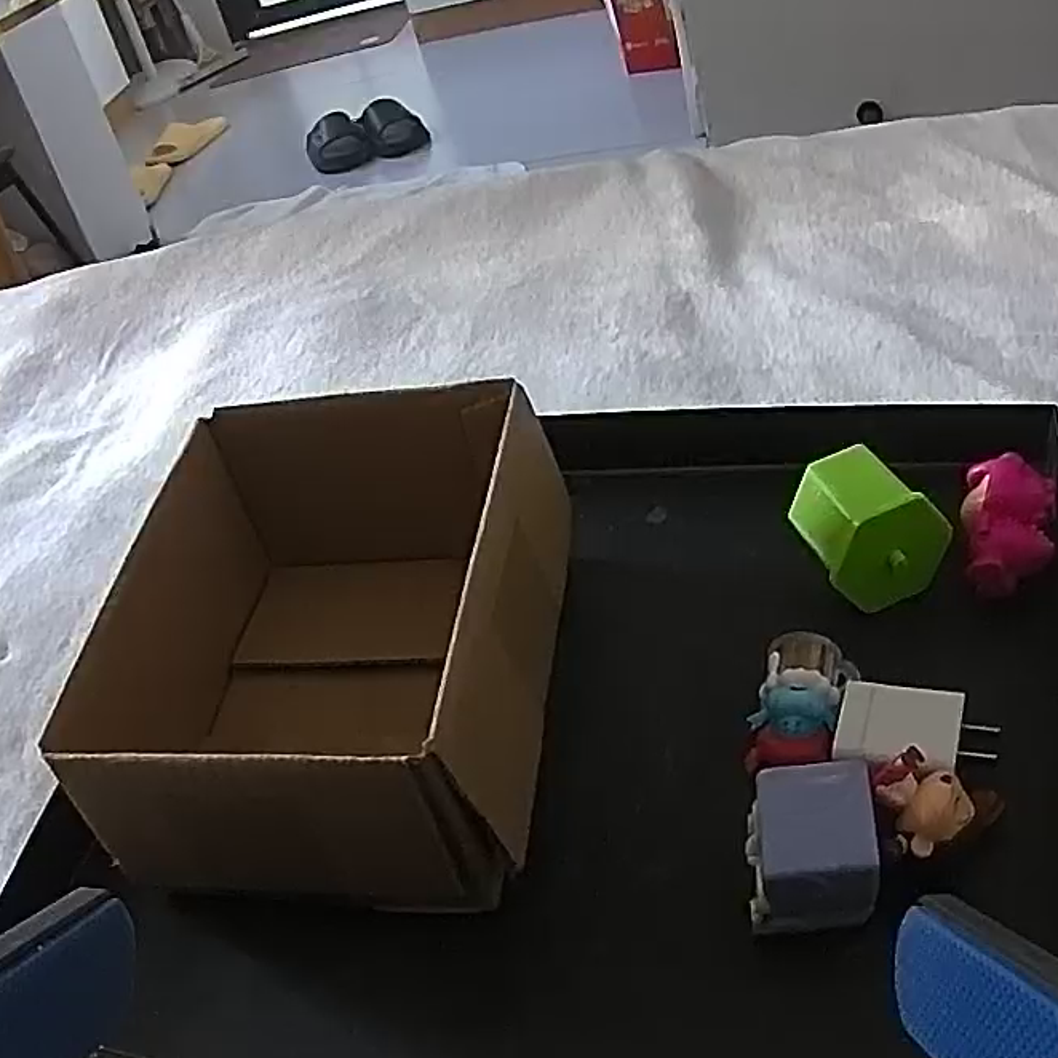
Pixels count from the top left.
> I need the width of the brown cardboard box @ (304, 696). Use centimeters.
16.9 cm
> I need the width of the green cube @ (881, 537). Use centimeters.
4.4 cm
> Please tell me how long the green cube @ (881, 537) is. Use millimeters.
64 mm
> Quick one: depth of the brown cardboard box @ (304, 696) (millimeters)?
476 mm
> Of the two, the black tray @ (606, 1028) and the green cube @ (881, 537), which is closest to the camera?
the black tray
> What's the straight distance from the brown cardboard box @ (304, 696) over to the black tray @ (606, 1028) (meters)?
0.193 m
